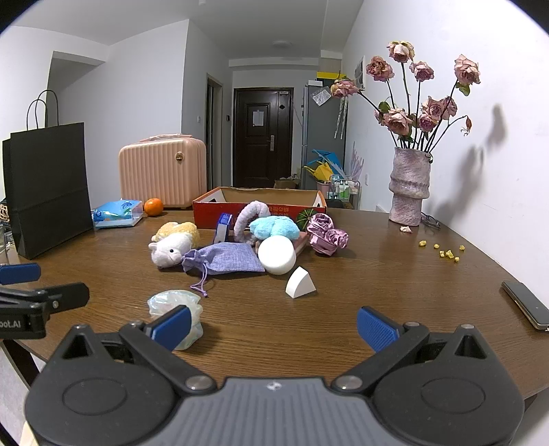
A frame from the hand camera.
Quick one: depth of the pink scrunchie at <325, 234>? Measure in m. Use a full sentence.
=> From the lens, the pink scrunchie at <325, 234> is about 0.518 m away.
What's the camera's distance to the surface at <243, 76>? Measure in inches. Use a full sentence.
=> Measured from the camera, the surface at <243, 76> is 162.8 in away.
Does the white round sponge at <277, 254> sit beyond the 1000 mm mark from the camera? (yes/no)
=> no
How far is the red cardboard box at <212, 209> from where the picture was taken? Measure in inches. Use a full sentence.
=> From where the picture was taken, the red cardboard box at <212, 209> is about 23.7 in away.
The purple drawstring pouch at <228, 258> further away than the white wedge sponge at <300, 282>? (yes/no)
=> yes
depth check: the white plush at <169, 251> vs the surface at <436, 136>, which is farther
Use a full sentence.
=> Measured from the camera, the farther of the white plush at <169, 251> and the surface at <436, 136> is the surface at <436, 136>.
